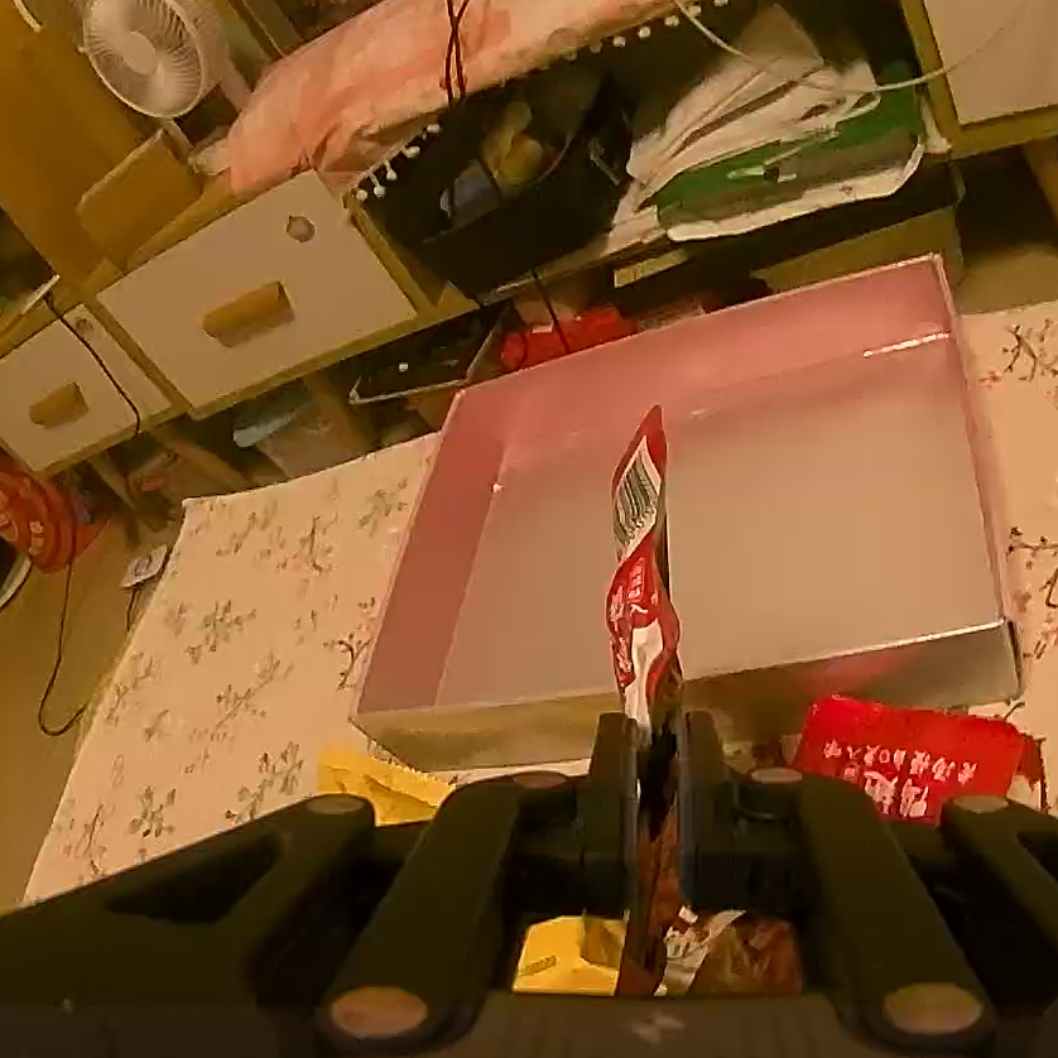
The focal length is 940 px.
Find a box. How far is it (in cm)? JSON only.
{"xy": [832, 503], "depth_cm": 37.7}
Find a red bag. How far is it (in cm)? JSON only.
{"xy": [909, 759], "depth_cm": 26.0}
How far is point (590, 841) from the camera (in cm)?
8.9
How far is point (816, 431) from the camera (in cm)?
40.8
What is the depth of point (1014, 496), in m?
0.343
